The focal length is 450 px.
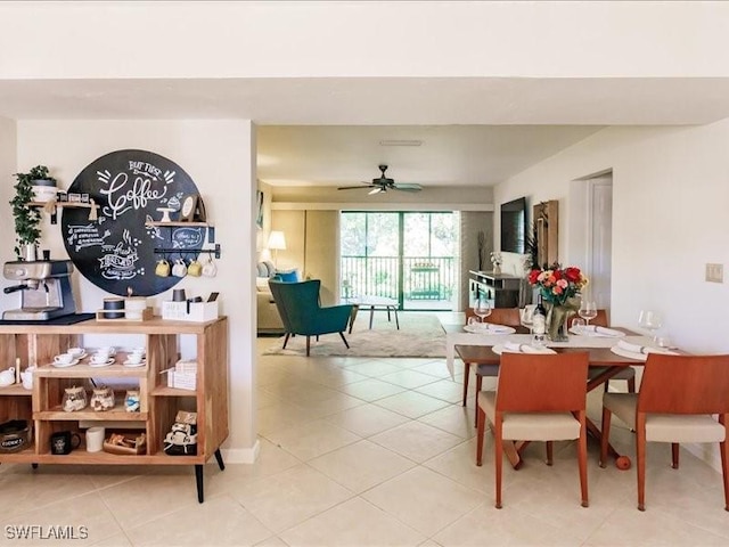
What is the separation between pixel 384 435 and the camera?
10.2ft

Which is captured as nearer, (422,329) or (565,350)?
(565,350)

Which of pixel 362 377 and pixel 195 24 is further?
pixel 362 377

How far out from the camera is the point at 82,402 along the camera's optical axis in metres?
2.43

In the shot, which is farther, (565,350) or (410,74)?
(565,350)

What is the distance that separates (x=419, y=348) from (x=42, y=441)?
401 cm

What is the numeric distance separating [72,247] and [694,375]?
3.38 metres

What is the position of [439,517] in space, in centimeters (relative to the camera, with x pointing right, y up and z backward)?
(36, -117, -217)

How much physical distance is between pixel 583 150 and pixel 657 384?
3.02m

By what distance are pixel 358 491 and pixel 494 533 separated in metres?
0.72

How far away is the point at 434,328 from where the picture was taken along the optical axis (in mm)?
6895

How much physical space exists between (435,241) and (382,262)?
1.15m

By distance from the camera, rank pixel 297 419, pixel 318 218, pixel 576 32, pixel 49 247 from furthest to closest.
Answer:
pixel 318 218 > pixel 297 419 > pixel 49 247 > pixel 576 32

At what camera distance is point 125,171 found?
103 inches

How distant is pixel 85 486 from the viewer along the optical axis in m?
2.46

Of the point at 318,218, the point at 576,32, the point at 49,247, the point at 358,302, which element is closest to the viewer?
the point at 576,32

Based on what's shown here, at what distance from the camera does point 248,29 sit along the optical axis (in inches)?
77.0

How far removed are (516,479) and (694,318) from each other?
1531mm

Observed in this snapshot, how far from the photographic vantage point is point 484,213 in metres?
8.59

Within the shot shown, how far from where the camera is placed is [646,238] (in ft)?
11.1

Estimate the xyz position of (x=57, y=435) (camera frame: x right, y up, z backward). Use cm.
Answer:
(-163, -86, -241)

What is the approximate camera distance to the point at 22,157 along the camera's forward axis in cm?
262

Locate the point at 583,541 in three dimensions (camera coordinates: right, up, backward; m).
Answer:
(0.97, -1.18, -2.00)
